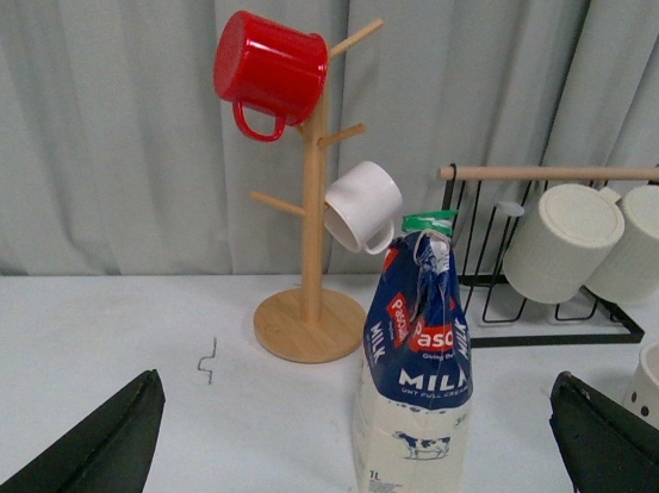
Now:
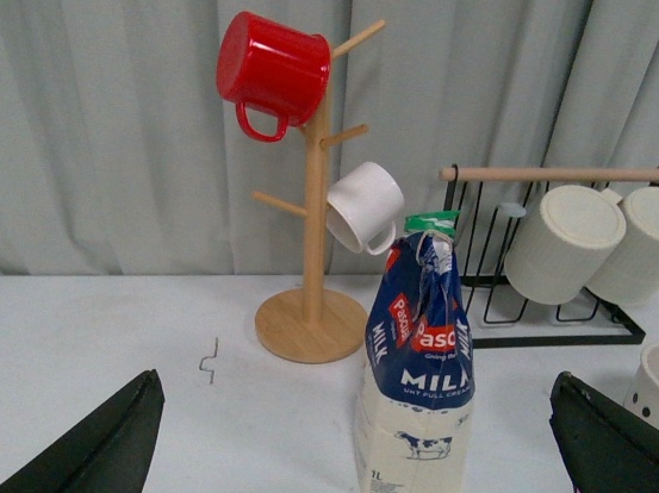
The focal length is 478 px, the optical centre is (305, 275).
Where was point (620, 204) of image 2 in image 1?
[618, 202]
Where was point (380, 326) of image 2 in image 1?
[378, 326]
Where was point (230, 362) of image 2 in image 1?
[229, 362]
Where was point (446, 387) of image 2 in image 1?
[444, 387]
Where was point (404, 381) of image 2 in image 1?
[402, 381]
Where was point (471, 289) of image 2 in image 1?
[469, 289]
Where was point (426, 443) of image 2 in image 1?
[424, 443]
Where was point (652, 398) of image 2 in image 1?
[651, 397]
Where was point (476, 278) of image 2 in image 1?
[474, 277]
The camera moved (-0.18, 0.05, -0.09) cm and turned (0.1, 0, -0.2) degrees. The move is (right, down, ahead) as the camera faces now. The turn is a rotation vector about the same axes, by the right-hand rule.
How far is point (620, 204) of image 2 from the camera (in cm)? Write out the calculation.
In image 1: (618, 202)
Lens distortion: small
Corrected for the turn = (618, 202) rotated by (-0.1, 0, 0.2) degrees = (618, 204)
Disparity in x = 618 - 620 = -2 px, too small to triangulate
Depth by eye ≈ 44.1 cm
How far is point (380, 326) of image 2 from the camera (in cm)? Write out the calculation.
In image 1: (378, 326)
Lens distortion: small
Corrected for the turn = (378, 326) rotated by (-0.1, 0, 0.2) degrees = (378, 327)
Disparity in x = 378 - 380 = -2 px, too small to triangulate
Depth by eye ≈ 32.7 cm
